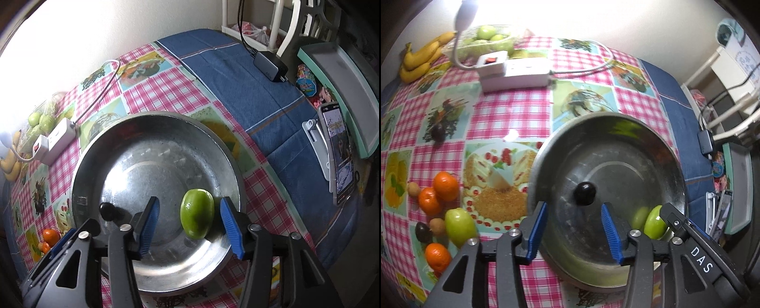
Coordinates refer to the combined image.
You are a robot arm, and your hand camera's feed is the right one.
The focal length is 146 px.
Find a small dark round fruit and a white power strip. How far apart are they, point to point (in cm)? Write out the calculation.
Small dark round fruit: at (585, 193), depth ≈ 15.5 cm
White power strip: at (513, 71), depth ≈ 17.0 cm
Difference across the image ≈ 20.0 cm
Depth difference = 17.0 − 15.5 = 1.5 cm
Distance = √(difference across the image² + depth difference²) = √(20.0² + 1.5²) = 20.1 cm
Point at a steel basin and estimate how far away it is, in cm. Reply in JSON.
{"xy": [660, 147], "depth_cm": 19.6}
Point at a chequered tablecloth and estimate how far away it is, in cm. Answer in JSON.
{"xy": [513, 111], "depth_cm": 18.4}
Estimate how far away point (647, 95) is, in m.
0.264
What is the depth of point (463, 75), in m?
0.179
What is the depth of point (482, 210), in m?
0.142
